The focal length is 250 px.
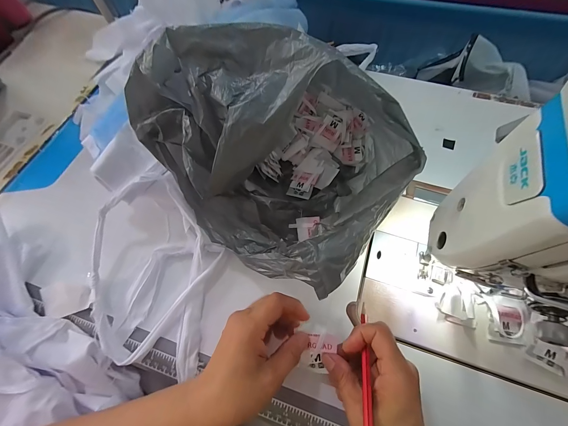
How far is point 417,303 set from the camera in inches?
11.44

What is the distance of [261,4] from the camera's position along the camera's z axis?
422 millimetres

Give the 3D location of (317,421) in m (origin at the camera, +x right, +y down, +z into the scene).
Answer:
(0.033, 0.207, 0.252)

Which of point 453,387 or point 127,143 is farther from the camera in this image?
point 127,143

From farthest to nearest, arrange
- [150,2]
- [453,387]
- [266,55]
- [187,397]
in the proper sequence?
[150,2] > [453,387] > [187,397] > [266,55]

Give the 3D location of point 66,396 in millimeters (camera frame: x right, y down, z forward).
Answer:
(-231, 195, 269)

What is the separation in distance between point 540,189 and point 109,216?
387 mm

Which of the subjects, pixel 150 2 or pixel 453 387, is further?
pixel 150 2

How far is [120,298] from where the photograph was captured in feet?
0.98

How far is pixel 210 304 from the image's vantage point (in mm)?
296

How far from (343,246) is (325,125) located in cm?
20.8

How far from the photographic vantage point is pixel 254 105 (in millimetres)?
180

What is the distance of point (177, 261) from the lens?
1.037 feet

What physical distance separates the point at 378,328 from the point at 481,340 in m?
0.14

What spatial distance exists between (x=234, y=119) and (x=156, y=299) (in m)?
0.23

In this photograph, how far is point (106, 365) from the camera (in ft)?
0.92

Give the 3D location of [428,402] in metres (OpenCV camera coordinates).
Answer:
(0.146, 0.192, 0.257)

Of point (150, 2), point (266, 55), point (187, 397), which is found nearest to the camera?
point (266, 55)

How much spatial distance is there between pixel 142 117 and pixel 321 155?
0.22 m

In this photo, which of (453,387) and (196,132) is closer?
(196,132)

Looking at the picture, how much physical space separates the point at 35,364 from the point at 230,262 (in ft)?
0.75

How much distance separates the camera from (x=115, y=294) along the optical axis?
0.978 feet

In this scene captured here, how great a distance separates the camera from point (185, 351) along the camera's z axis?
10.61 inches
